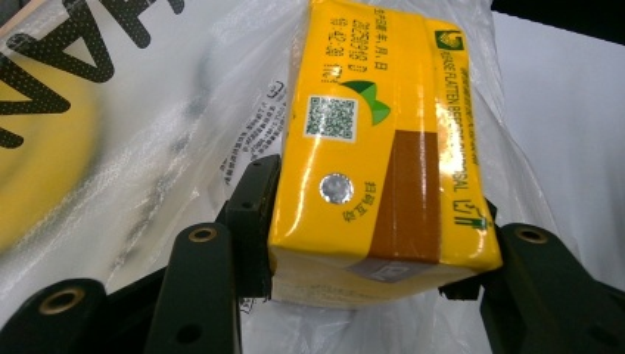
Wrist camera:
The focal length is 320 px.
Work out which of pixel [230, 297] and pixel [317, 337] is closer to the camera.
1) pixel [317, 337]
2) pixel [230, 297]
2) pixel [230, 297]

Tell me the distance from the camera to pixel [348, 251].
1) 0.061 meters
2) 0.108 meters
1) 0.061 meters

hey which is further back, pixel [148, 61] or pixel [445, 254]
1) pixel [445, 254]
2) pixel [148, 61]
2) pixel [148, 61]

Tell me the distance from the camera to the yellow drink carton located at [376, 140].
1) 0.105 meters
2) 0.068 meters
2) 0.068 meters

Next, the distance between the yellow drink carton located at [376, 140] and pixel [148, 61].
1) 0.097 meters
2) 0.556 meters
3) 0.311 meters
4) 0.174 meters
1) 0.097 meters

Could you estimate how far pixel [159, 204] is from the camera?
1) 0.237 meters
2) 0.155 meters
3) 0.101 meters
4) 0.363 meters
2) 0.155 meters

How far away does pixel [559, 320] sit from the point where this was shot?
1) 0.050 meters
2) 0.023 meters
1) 0.050 meters

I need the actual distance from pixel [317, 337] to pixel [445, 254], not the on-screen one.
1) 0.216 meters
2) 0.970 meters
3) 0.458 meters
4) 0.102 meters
4) 0.102 meters

